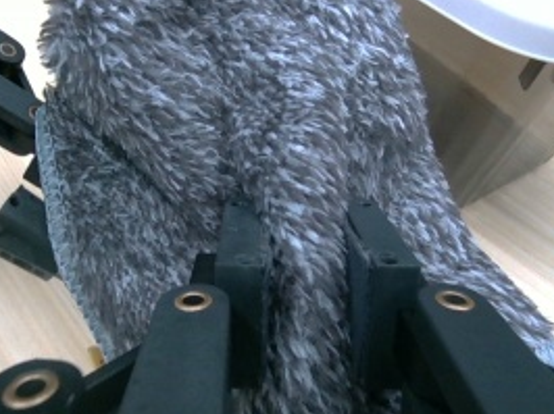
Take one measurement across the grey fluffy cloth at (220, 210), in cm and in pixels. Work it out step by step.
Physical span ~ 9.3 cm
Edge pixels: (69, 285), (424, 110)
Span in pixels = sqrt((424 - 69)**2 + (285 - 110)**2) = 396 px
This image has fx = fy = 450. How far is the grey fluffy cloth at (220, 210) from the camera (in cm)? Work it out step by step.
Depth = focal length * physical span / span in pixels = 450 * 9.3 / 396 = 10.6 cm
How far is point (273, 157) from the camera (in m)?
0.089
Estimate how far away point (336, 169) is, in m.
0.091
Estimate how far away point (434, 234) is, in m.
0.102
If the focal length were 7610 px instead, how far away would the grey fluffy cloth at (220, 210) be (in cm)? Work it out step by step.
Depth = focal length * physical span / span in pixels = 7610 * 9.3 / 396 = 178.7 cm
